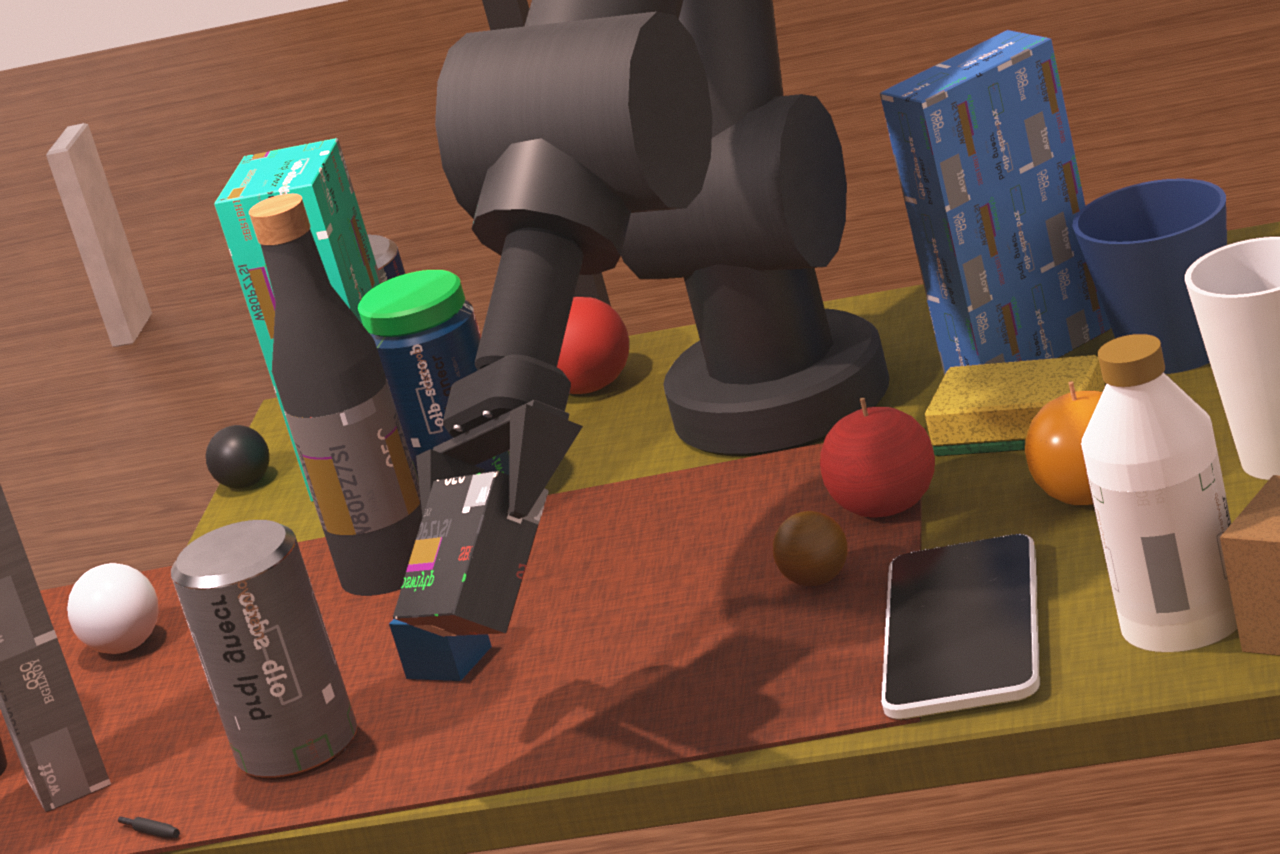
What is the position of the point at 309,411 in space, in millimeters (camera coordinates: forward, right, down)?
(1809, -183, -9)

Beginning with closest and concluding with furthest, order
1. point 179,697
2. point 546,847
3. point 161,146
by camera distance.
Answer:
point 179,697 < point 546,847 < point 161,146

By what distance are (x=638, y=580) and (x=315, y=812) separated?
243mm

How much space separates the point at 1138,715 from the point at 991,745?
7.2 centimetres

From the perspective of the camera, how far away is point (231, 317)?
4999 mm

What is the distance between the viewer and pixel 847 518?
179.7 cm

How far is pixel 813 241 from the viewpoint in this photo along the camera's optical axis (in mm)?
1869

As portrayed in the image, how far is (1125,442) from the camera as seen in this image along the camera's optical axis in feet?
5.084

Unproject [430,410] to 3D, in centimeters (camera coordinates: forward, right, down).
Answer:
(187.2, -12.0, -0.9)

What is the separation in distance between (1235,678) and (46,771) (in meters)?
0.619

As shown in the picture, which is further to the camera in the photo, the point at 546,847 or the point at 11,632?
the point at 546,847

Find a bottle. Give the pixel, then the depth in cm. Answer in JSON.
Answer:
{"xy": [338, 409], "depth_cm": 180.7}

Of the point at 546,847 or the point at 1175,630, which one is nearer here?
the point at 1175,630

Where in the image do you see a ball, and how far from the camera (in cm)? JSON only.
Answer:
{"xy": [113, 608], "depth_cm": 184.0}

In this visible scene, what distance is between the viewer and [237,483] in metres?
2.030

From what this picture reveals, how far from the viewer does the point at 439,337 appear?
1857 mm

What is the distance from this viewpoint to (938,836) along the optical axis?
3216mm

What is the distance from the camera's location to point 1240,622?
156.5 centimetres

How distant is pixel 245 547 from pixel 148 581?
21.9 centimetres
